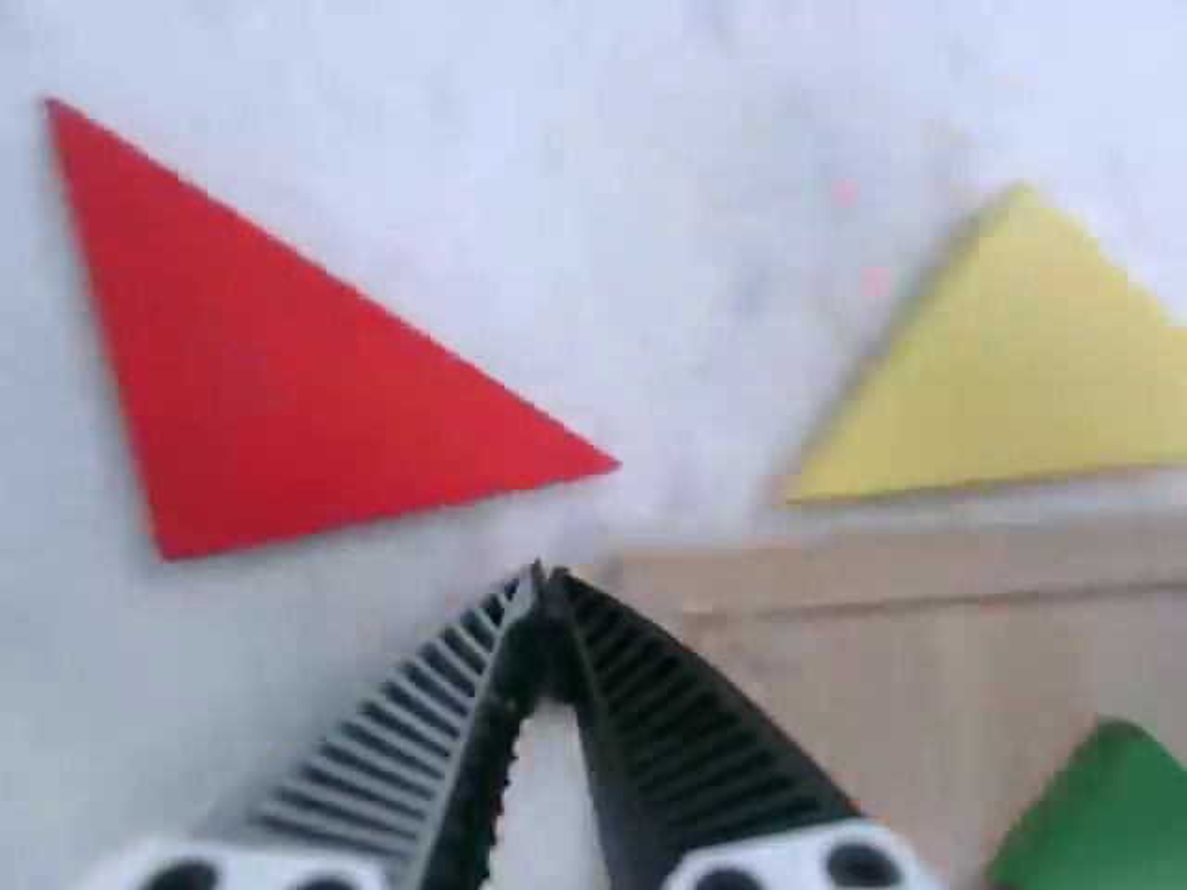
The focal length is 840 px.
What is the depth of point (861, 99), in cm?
14.7
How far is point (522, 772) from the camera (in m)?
0.13
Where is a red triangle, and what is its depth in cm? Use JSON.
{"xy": [280, 381], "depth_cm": 12.0}
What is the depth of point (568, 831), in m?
0.13
